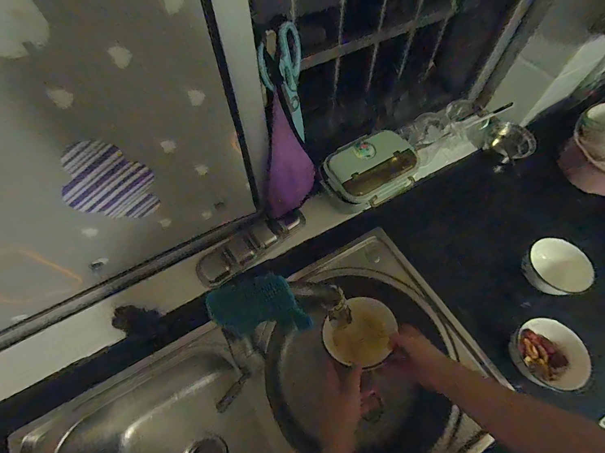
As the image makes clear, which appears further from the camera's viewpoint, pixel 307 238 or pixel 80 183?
pixel 307 238

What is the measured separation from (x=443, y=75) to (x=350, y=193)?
55.5 cm

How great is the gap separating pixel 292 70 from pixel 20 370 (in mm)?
767

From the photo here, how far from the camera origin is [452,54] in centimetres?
85.5

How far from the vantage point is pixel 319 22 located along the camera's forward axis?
0.631 meters

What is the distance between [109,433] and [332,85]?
0.903m

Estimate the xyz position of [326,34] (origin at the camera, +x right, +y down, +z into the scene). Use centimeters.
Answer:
(5.2, -41.5, 64.4)

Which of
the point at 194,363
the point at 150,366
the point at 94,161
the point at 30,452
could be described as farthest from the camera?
the point at 194,363

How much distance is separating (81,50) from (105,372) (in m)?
0.628

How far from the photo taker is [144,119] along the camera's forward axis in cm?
39.0

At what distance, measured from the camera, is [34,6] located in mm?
263

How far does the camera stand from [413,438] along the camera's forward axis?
463 millimetres

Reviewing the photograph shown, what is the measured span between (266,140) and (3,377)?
0.674 metres

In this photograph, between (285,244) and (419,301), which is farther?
(285,244)

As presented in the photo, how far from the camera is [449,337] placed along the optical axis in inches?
23.02

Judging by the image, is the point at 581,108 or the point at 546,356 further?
the point at 581,108

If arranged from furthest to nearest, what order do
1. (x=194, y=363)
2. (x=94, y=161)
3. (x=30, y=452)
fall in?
1. (x=194, y=363)
2. (x=30, y=452)
3. (x=94, y=161)

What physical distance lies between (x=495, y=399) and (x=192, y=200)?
552mm

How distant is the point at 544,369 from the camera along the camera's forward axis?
1.764 ft

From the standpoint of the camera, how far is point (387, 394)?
1.633 ft

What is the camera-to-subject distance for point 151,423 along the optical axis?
26.58 inches

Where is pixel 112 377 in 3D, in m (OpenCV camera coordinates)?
(-0.414, 0.329, 0.650)

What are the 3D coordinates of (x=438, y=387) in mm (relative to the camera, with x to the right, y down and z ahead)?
(202, 239, 444)
